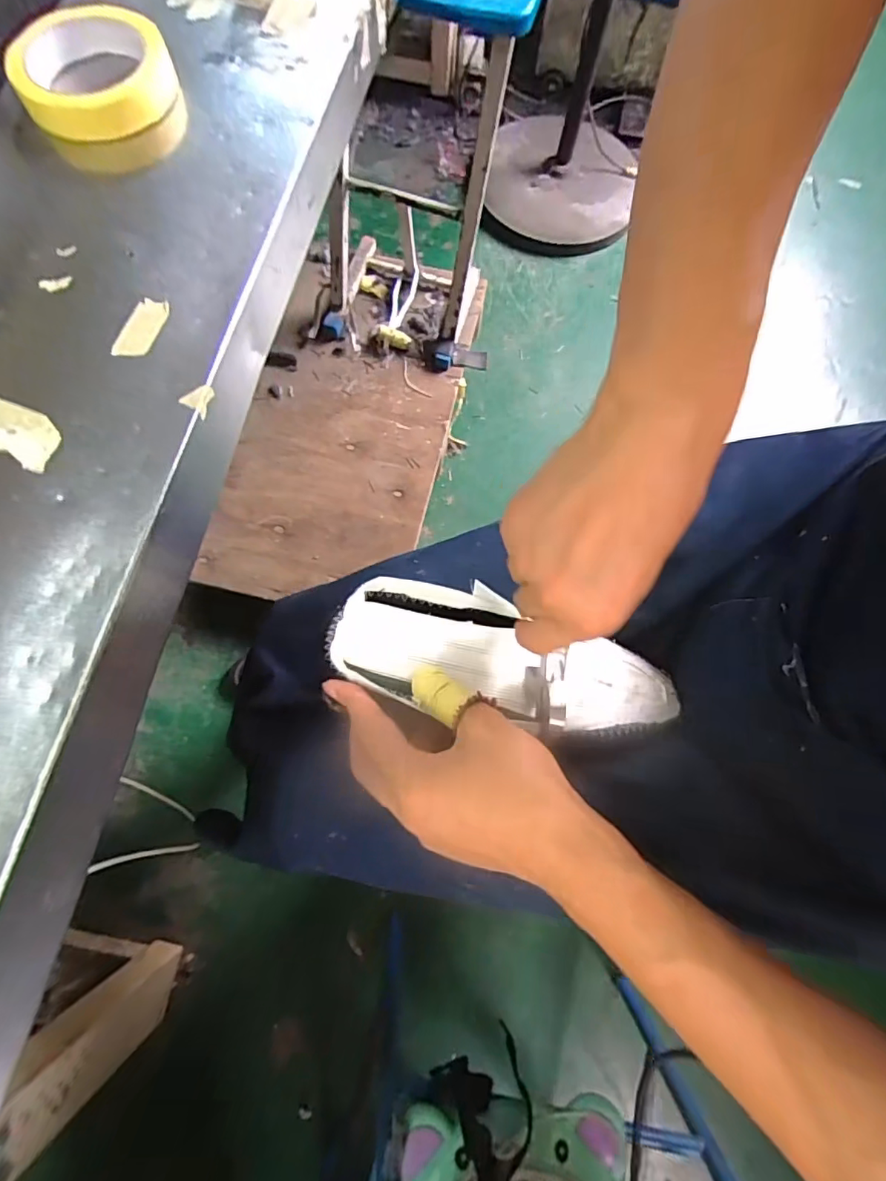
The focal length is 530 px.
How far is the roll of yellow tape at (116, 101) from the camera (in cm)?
36.6
